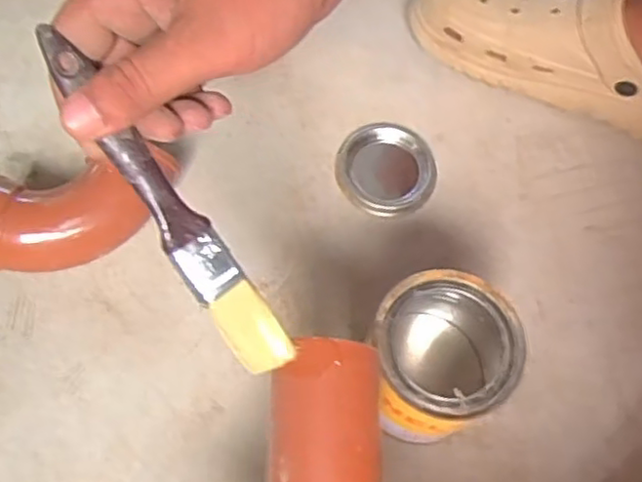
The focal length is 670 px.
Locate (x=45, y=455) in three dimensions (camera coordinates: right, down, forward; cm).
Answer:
(-17.3, 13.5, 42.2)

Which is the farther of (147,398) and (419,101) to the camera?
(419,101)

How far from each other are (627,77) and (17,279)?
460mm

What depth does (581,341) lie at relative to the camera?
0.475m

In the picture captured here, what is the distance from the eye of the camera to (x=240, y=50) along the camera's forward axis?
0.852ft

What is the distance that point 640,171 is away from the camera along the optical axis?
530 millimetres

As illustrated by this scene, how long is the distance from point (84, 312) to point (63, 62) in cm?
23.4

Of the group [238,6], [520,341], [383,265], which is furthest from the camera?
[383,265]

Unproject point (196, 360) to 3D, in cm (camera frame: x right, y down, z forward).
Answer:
(-8.5, 8.2, 45.9)

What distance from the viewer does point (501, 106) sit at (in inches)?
21.70

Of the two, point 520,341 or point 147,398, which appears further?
point 147,398

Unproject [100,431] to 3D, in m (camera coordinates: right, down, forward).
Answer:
(-0.142, 0.123, 0.432)

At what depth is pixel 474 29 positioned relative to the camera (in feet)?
1.710

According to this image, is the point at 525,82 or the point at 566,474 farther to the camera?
the point at 525,82

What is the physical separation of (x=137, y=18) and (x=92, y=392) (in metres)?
0.265

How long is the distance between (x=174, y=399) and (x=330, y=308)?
0.122m

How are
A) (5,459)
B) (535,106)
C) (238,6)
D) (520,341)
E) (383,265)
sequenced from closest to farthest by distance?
(238,6)
(520,341)
(5,459)
(383,265)
(535,106)

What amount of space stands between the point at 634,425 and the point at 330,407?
0.255m

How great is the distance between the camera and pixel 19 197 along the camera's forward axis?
442mm

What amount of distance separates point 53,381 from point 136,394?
5.4cm

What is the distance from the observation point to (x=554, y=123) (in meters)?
0.546

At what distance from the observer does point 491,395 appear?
14.17 inches

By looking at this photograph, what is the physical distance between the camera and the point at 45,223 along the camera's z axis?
435mm
